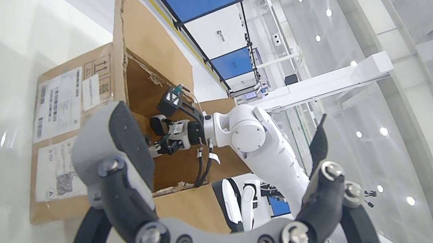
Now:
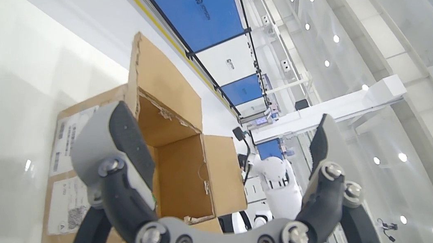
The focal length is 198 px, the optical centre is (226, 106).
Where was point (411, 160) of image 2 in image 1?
[392, 134]
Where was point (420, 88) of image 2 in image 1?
[407, 65]
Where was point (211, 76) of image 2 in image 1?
[200, 48]
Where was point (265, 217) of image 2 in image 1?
[253, 185]
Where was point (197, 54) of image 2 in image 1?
[186, 24]
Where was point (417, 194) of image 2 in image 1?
[395, 165]
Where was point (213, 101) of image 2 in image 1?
[203, 74]
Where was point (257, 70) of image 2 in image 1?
[248, 43]
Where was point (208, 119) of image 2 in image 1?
[199, 92]
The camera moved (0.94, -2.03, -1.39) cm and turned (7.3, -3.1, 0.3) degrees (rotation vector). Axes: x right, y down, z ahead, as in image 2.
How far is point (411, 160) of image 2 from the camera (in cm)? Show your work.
Match in image 1: (392, 134)
Lens distortion: too large to triangulate
Depth by eye ≈ 440.0 cm
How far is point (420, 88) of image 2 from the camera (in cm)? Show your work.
Match in image 1: (407, 65)
Lens distortion: too large to triangulate
Depth by eye ≈ 412.7 cm
